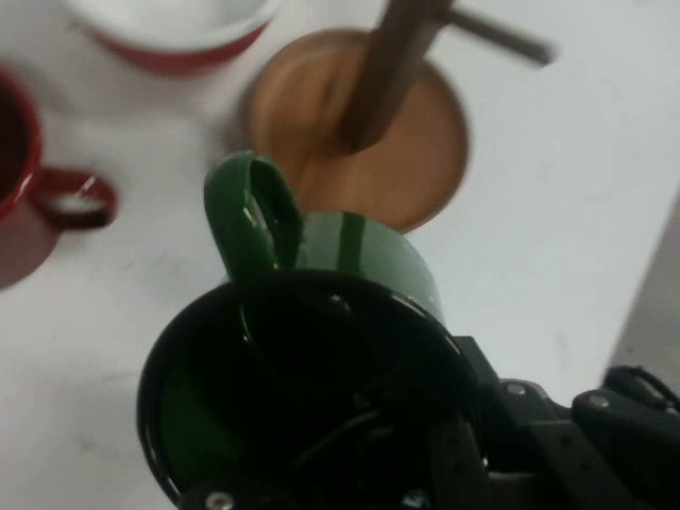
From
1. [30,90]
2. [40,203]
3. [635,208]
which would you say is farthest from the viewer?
[635,208]

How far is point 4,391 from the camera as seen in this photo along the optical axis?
33.0cm

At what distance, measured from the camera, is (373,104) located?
34.8 centimetres

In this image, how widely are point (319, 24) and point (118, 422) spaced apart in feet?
0.928

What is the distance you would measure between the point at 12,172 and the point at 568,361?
339 millimetres

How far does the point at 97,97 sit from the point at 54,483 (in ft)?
0.720

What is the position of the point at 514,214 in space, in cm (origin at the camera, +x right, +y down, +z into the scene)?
(11.5, -2.7, 42.5)

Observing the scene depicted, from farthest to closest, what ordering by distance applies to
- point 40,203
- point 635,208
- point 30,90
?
1. point 635,208
2. point 30,90
3. point 40,203

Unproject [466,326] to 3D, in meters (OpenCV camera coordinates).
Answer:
(0.077, 0.044, 0.393)

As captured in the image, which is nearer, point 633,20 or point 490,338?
point 490,338

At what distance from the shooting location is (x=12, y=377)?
333 millimetres

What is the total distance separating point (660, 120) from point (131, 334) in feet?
1.306

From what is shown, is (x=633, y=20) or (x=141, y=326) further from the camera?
(x=633, y=20)

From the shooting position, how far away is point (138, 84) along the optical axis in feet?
1.306

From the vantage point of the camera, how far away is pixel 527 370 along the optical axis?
15.46 inches

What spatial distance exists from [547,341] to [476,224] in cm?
8.5

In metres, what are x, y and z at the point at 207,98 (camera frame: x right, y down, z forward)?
(-0.083, -0.098, 0.405)

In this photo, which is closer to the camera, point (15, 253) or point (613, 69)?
point (15, 253)

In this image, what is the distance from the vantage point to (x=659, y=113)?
48.0 centimetres

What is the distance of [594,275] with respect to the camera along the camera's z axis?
0.423 m

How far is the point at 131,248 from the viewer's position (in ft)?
1.200

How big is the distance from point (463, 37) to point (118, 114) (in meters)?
0.244

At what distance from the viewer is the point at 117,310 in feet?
1.162
